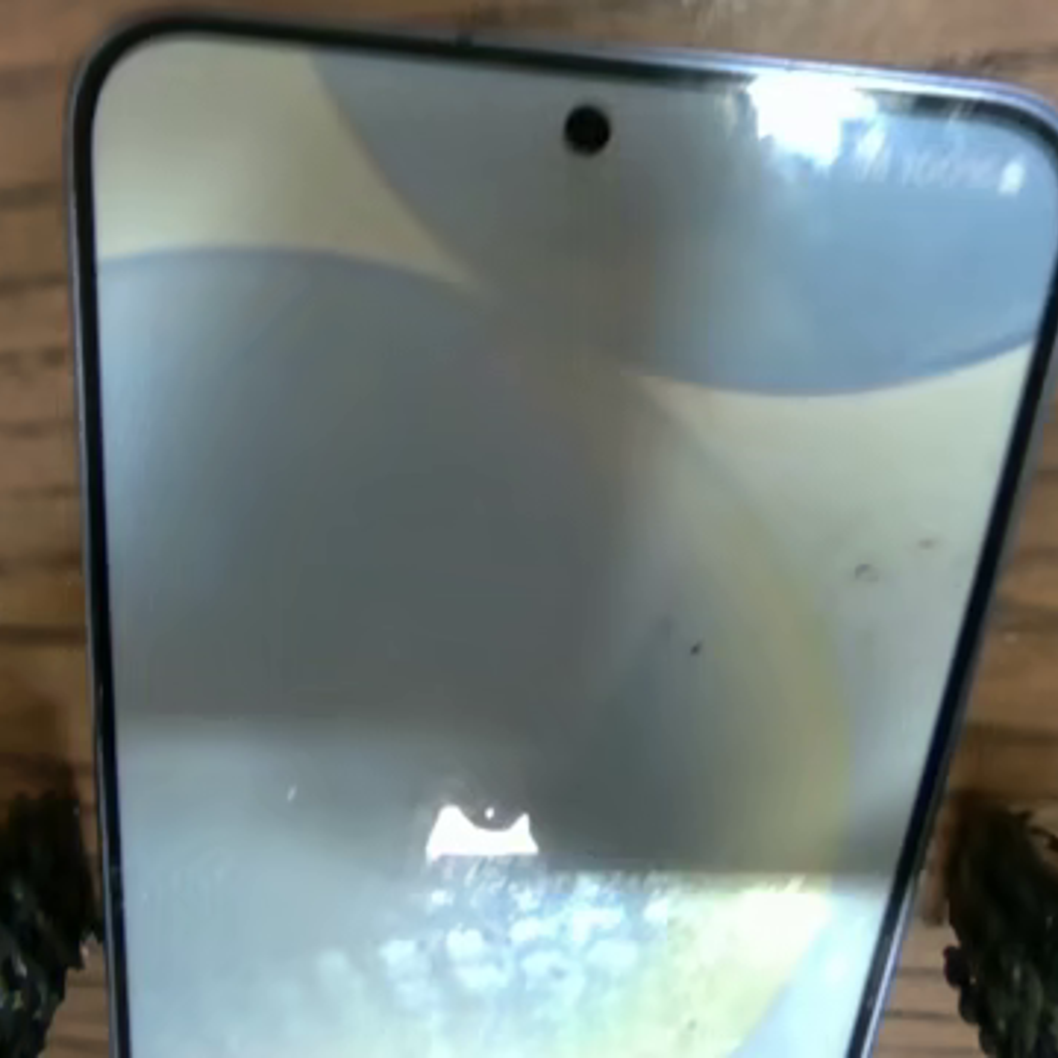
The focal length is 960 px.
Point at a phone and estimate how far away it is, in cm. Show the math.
Location: (568, 327)
Edge pixels: (86, 537), (1006, 537)
Apparent size = 1006 − 86 = 920 px
Physical size ≈ 8.3 cm
Distance = focal length × physical size / apparent size = 960 × 8.3 / 920 = 8.7 cm
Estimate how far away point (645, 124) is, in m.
0.074
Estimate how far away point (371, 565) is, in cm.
8.4
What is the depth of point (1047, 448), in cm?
8.4
